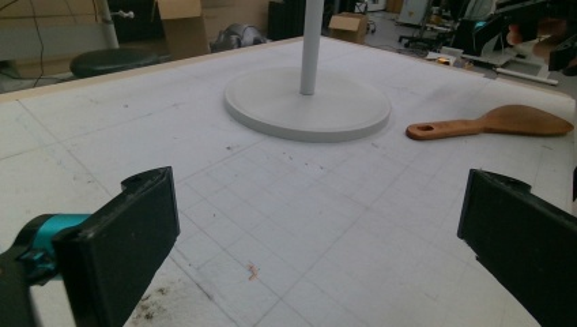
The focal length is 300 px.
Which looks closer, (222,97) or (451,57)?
(222,97)

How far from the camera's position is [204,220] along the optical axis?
0.205 m

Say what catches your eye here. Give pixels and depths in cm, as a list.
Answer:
- spatula (490, 123): 35.1 cm

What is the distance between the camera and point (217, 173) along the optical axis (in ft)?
0.820

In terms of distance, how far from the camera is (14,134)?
0.280 m

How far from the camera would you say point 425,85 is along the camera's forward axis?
49.2cm

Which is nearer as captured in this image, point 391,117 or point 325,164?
point 325,164

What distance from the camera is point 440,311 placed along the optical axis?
0.160 meters

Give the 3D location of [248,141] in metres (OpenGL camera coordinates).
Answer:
(-0.041, 0.023, -0.298)

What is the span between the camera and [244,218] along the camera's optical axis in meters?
0.208

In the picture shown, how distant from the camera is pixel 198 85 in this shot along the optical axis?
0.418 metres

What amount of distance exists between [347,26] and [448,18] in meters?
1.468

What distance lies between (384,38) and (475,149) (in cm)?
351.3

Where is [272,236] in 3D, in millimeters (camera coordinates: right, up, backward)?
(-11, -48, -196)

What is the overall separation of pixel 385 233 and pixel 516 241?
137 millimetres

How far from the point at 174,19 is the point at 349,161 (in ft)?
7.373

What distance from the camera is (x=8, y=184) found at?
0.725 ft

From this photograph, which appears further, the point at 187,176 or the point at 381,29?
the point at 381,29
